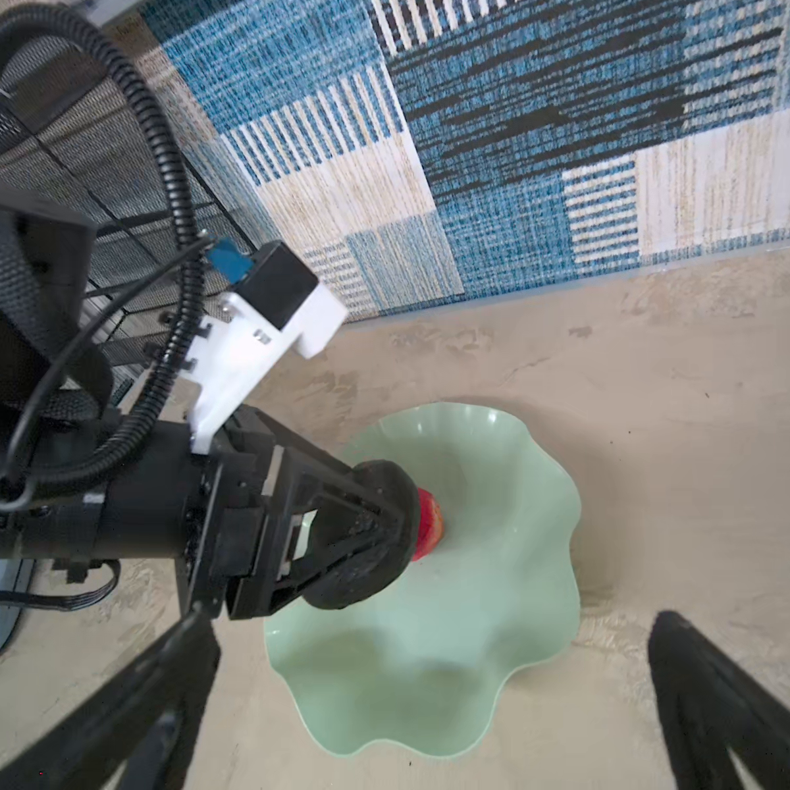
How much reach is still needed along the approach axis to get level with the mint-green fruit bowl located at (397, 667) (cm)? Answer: 13.5
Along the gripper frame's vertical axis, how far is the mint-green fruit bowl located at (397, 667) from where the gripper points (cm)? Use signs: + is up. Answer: -21.7
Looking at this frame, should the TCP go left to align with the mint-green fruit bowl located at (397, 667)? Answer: yes
